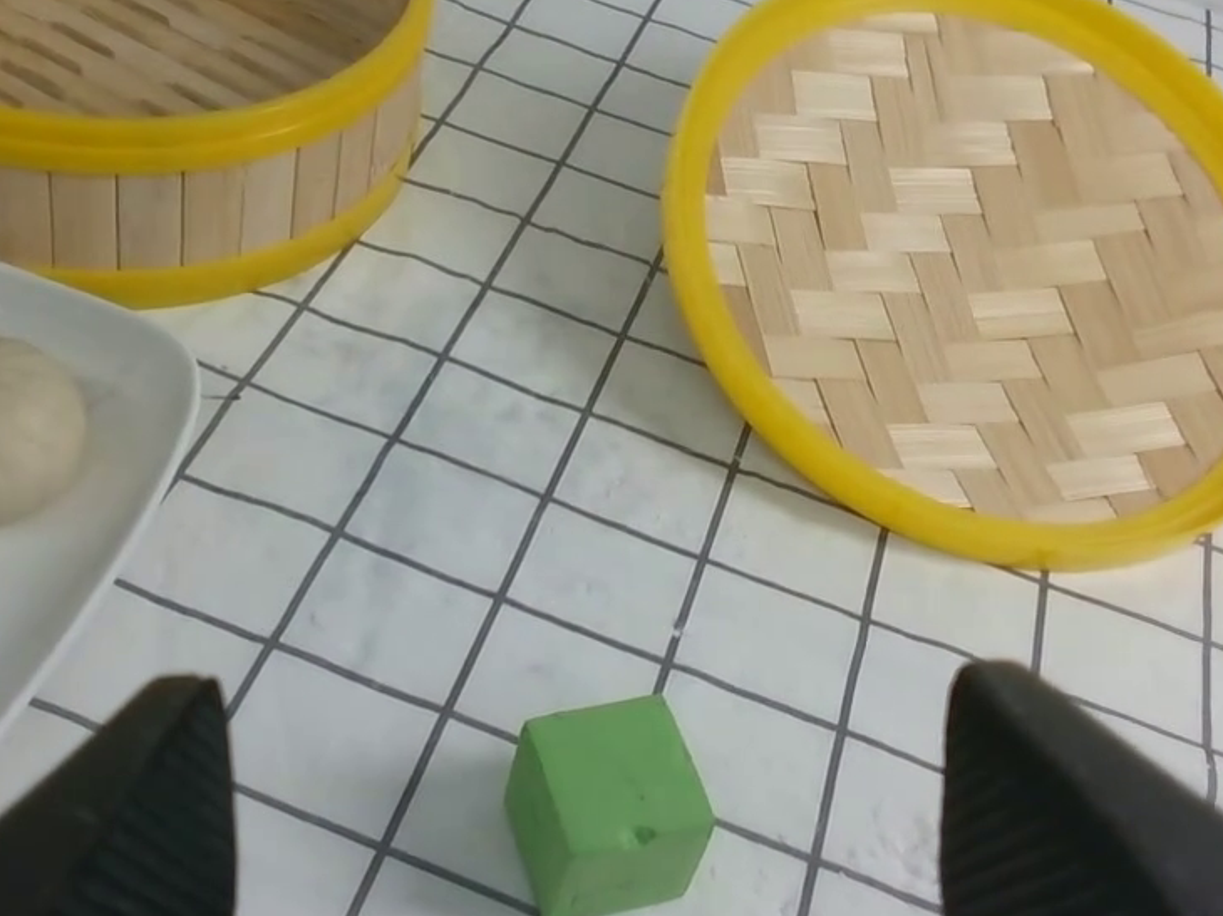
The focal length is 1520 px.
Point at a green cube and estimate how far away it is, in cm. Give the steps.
Position in the image: (605, 797)
Edges: (512, 830), (702, 786)
Size in the image = sqrt((702 - 512)^2 + (830 - 786)^2) = 195 px
True size: about 4.6 cm
Depth = focal length * true size / size in the image = 1520 * 4.6 / 195 = 35.9 cm
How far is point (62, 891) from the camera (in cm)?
8.4
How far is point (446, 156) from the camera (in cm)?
55.6
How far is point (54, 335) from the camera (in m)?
0.436
